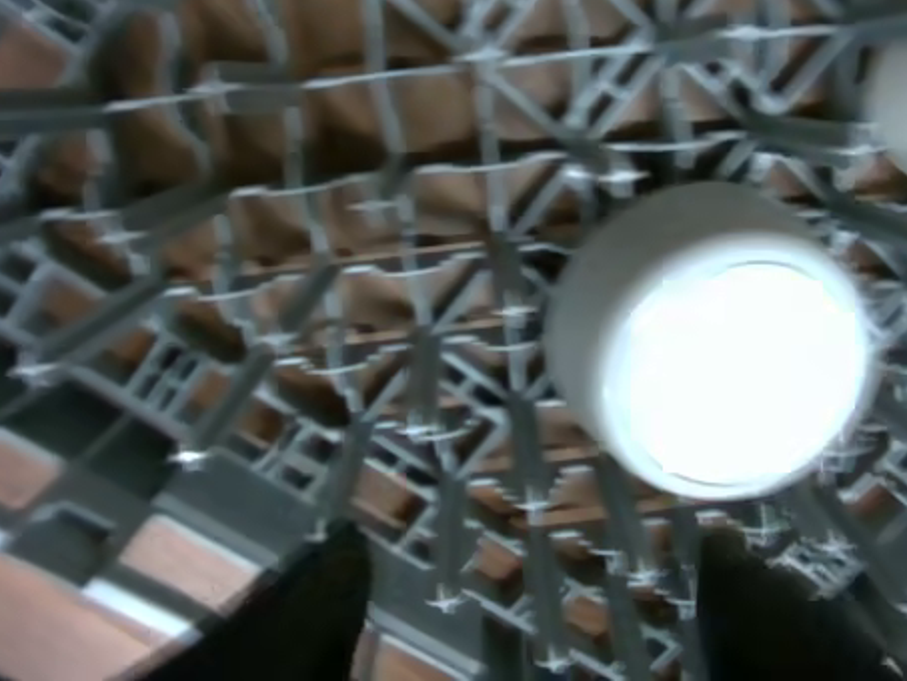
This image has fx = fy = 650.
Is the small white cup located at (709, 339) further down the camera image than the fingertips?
No.
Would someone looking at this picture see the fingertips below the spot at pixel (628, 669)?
No.
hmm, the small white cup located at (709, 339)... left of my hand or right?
I'm going with right.
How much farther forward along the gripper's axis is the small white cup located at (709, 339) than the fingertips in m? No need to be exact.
Around 0.11 meters forward.
